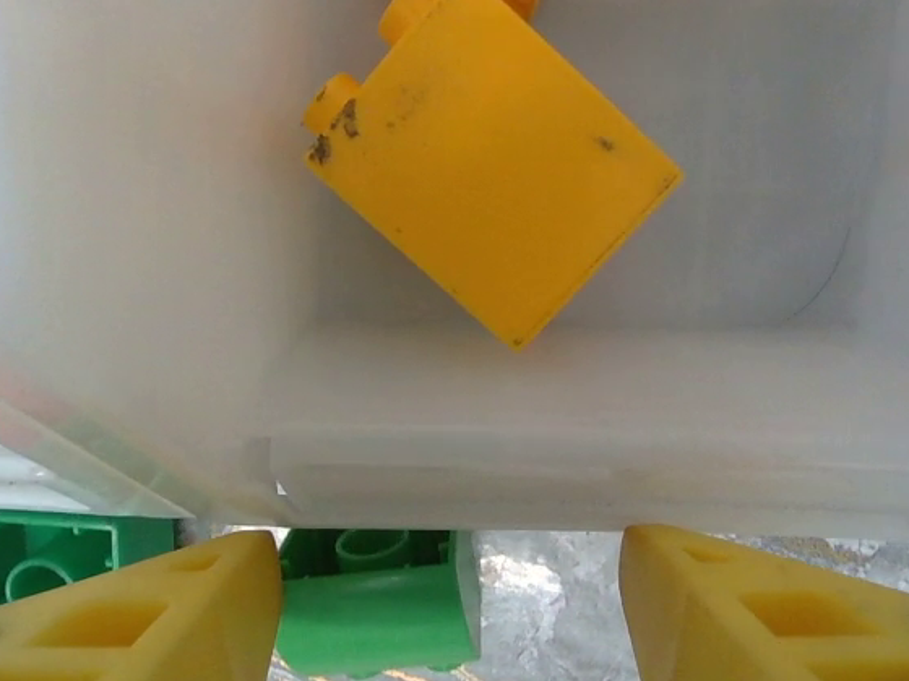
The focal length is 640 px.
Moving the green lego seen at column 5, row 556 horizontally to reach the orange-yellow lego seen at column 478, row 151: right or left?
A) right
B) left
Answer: A) right
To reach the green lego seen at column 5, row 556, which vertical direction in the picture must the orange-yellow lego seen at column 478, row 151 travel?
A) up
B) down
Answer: B) down
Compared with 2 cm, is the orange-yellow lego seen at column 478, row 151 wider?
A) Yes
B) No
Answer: A) Yes
